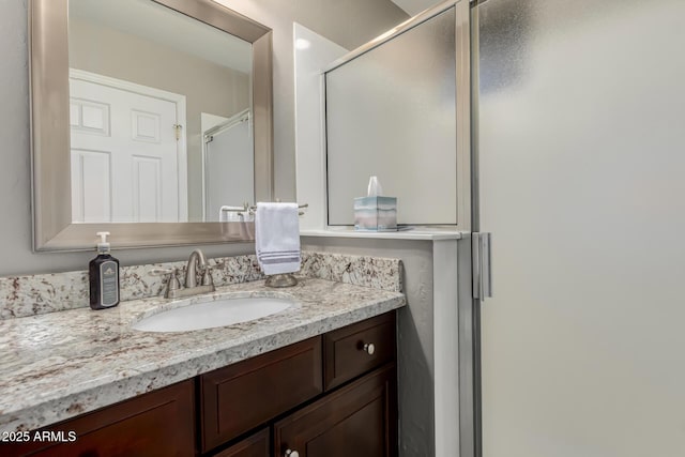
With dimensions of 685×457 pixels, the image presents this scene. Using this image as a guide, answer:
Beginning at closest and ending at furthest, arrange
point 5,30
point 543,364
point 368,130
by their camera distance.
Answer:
point 5,30 < point 543,364 < point 368,130

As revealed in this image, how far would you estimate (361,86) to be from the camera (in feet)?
4.75

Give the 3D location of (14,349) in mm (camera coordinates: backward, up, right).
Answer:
(-601, -221, -599)

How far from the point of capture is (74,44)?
0.91 meters

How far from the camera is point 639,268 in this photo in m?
0.86

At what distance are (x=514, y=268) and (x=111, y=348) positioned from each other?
1.09m

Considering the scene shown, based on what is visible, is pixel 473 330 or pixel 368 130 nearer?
pixel 473 330

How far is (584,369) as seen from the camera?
0.96 metres

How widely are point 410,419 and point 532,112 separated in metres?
1.00

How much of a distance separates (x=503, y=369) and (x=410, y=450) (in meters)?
0.39

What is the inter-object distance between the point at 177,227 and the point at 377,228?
0.68m

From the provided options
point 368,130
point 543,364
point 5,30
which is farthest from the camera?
point 368,130

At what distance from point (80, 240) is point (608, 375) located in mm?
1515

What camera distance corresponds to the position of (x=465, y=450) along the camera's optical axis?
1.05 metres

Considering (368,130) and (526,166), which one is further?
(368,130)

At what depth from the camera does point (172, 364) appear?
0.55 meters

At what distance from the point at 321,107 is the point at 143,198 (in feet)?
2.90

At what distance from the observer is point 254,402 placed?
0.66 metres

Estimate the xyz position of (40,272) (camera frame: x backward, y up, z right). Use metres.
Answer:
(-0.86, -0.11, -0.79)

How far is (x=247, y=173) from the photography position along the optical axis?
1.29 meters

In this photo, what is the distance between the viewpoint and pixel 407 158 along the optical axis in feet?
4.12

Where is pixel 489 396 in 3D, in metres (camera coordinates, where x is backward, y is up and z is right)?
(-1.09, -0.56, 0.49)

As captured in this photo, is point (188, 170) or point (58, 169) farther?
point (188, 170)
